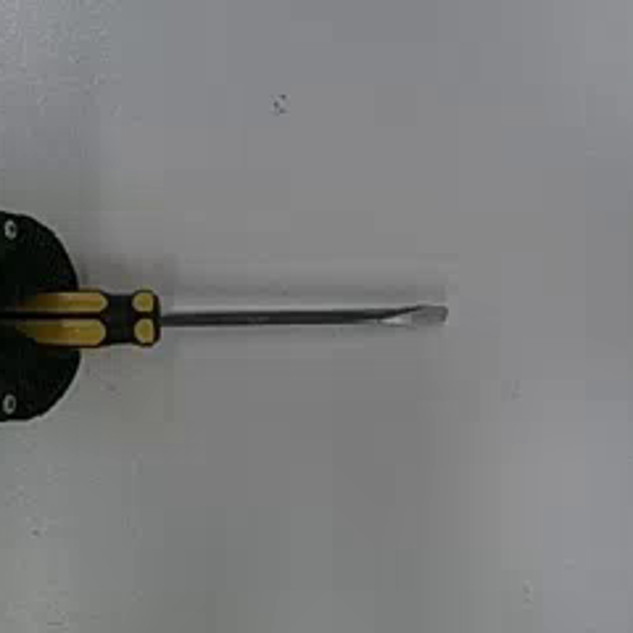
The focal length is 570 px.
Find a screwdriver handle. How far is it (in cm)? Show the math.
Pixel: (85, 320)
Edges: (11, 319), (159, 319)
Apparent size = 159 - 11 = 148 px
Actual size ~ 4.5 cm
Distance from the camera = focal length * actual size / apparent size = 570 * 4.5 / 148 = 17.3 cm
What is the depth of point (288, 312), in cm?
20.8
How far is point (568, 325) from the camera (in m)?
0.219
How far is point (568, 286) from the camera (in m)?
0.217
